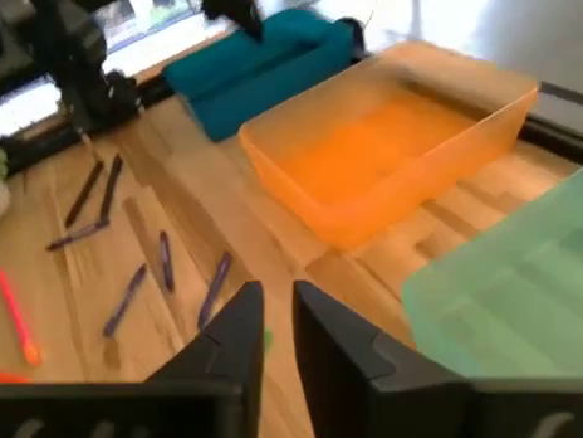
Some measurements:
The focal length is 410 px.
Input: After rotating the image 180 degrees, would the salmon-pink pencil at (32, 356) be shown lower than the slim dark pen at (225, 262)? Answer in JSON.
Output: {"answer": "no"}
Input: Would the salmon-pink pencil at (32, 356) be cut away before the middle if you cropped the photo bit by bit from its right side? Answer in JSON.
Output: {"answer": "no"}
Input: In the camera image, which way does the gripper travel when it goes straight from the salmon-pink pencil at (32, 356) over to the slim dark pen at (225, 262): left or right? Answer in JSON.
Output: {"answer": "right"}
